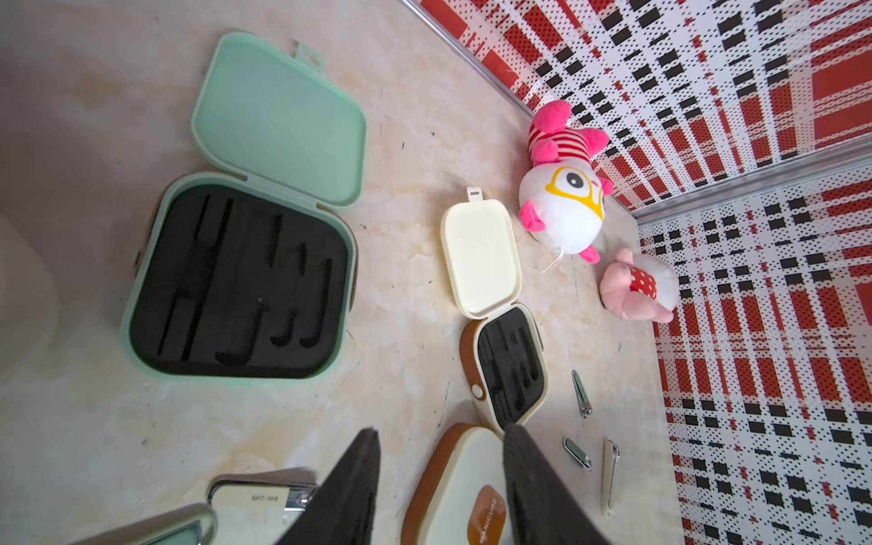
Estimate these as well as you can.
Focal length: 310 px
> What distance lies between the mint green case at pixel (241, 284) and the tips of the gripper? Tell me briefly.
approx 14.3 centimeters
